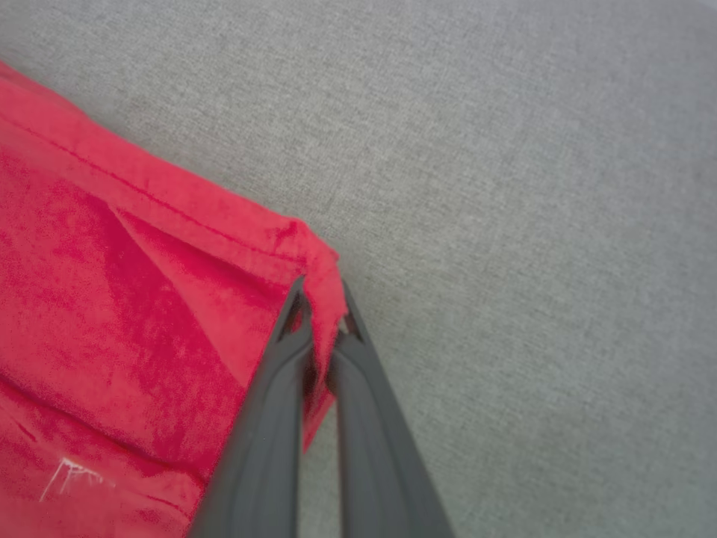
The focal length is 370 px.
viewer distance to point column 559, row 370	168 mm
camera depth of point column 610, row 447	166 mm
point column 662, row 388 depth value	174 mm
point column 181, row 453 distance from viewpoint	141 mm
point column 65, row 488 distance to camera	130 mm
